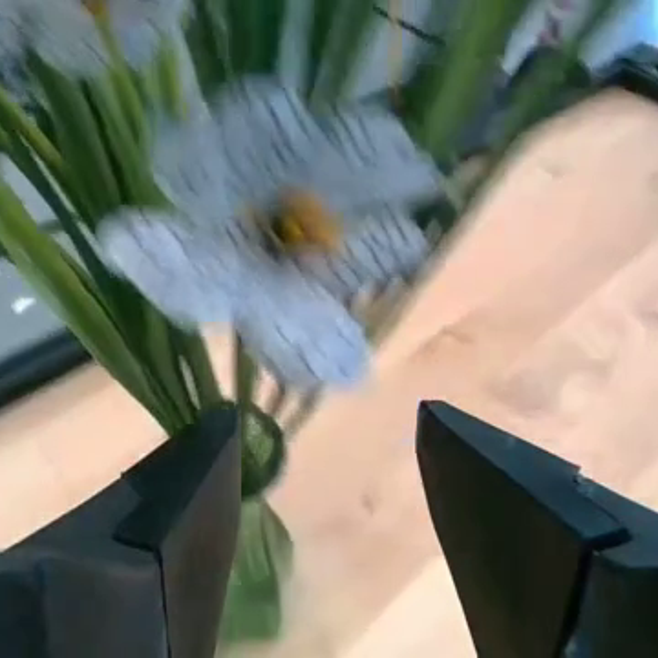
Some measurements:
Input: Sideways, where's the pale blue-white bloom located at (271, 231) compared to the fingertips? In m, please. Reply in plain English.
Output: The sideways correction needed to align the end effector with the pale blue-white bloom located at (271, 231) is 0.010 m left.
